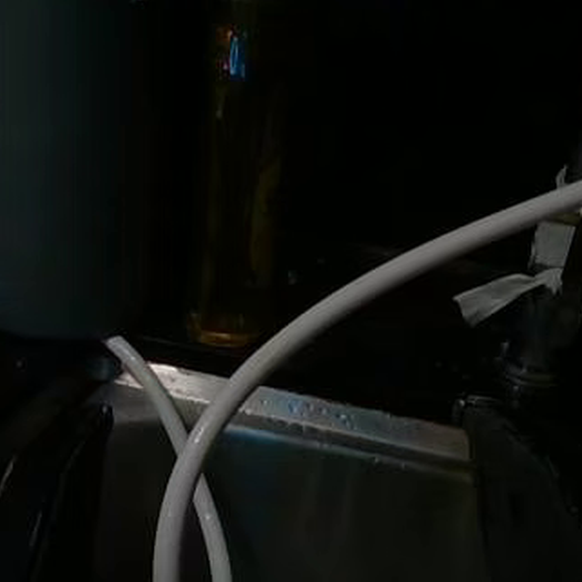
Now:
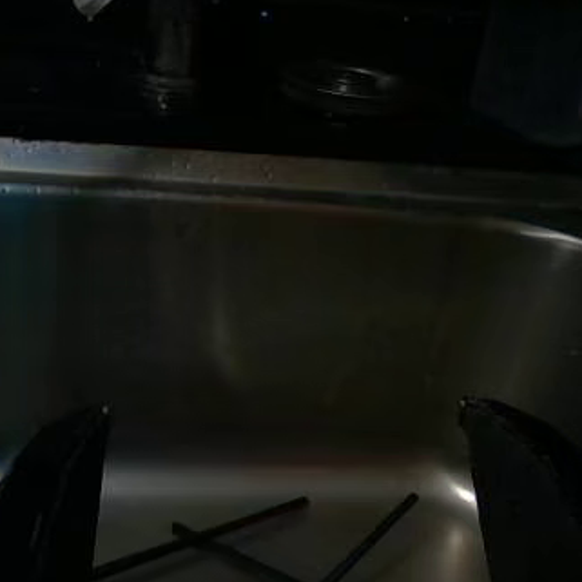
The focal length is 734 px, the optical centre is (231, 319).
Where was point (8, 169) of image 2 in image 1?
[377, 441]
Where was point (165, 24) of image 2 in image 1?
[538, 331]
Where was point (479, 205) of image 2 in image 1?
out of view
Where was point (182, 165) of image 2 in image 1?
hidden
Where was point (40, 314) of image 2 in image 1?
[378, 568]
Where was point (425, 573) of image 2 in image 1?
out of view
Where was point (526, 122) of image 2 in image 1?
out of view
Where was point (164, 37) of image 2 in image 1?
[532, 339]
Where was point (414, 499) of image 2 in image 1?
out of view
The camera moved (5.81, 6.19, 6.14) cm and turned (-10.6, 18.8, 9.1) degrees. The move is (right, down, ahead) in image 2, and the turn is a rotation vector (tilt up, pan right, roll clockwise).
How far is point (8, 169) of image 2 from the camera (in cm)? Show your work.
Same point in image 1: (377, 441)
Lens distortion: small
Without the rotation = (377, 441) rotated by (10.6, -18.8, -9.1) degrees = (140, 298)
Shift in x = 140 - 8 = 132 px
Pixels from centre = 140 - 231 = -91 px
Depth = (focal length · move right - pixels from centre · move ahead) / shift = (734 · 5.81 - (-91) · 6.14) / 132 = (4264.54 - (-558.74)) / 132 = 4823.28 / 132 = 36.5 cm
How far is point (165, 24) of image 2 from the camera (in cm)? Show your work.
Same point in image 1: (538, 331)
Lens distortion: small
Without the rotation = (538, 331) rotated by (10.6, -18.8, -9.1) degrees = (272, 170)
Shift in y = 170 - 24 = 146 px
Pixels from centre = 170 - 319 = -149 px
Depth = (focal length · move down - pixels from centre · move ahead) / shift = (734 · 6.19 - (-149) · 6.14) / 146 = (4543.46 - (-914.86)) / 146 = 5458.32 / 146 = 37.4 cm
